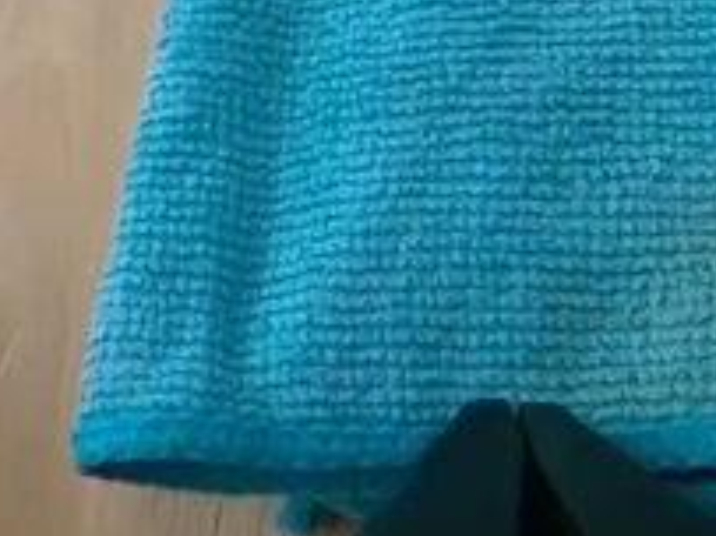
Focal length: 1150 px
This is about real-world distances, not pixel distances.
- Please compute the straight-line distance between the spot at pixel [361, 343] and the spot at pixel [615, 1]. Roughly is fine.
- 48 mm
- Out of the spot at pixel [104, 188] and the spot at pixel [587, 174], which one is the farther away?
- the spot at pixel [104, 188]
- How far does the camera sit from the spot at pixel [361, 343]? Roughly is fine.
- 112 mm
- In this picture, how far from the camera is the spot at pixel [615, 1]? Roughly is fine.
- 124 mm
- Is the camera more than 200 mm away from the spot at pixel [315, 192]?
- nope
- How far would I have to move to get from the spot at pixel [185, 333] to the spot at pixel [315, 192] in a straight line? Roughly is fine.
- 20 mm
